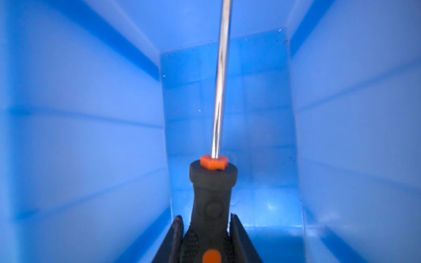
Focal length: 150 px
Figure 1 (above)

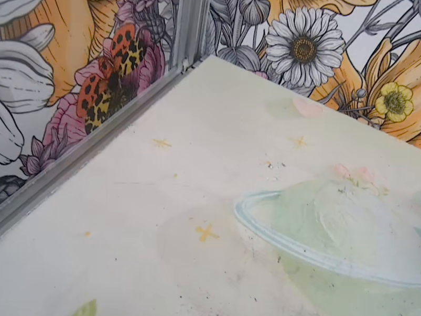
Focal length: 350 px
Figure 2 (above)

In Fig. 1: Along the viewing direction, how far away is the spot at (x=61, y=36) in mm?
71 mm.
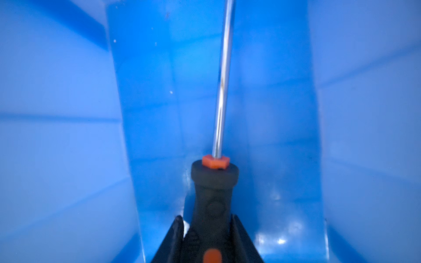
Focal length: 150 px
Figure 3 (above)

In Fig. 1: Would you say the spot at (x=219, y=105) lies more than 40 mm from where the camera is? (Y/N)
Y.
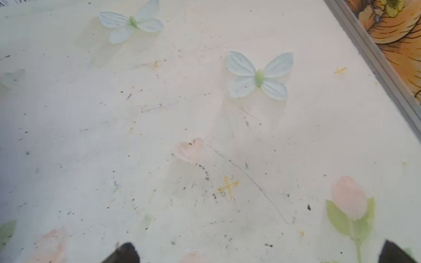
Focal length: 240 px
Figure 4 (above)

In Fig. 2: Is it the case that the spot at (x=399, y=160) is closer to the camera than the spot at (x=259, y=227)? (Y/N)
N.
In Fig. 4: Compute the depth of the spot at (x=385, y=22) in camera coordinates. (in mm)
359 mm.
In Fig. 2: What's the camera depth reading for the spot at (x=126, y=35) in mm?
513 mm.
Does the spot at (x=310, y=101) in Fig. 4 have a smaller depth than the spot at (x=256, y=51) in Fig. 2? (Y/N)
Y.
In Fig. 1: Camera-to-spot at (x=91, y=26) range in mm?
85 mm.
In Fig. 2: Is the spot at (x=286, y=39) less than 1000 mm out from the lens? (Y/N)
Y.
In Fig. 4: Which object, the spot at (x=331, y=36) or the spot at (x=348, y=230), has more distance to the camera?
The spot at (x=331, y=36).
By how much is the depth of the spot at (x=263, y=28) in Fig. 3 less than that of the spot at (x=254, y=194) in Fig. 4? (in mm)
193 mm.
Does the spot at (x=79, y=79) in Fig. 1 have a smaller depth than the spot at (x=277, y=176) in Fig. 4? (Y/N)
Y.
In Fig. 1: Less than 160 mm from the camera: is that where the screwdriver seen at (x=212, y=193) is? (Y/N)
Y.
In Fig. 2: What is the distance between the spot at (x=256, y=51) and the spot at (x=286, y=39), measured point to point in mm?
58 mm.
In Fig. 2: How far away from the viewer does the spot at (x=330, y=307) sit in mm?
322 mm.
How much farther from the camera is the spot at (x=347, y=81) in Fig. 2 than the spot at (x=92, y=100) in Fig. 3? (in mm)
498 mm.
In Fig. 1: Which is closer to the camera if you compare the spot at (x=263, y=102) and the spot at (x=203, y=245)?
The spot at (x=203, y=245).
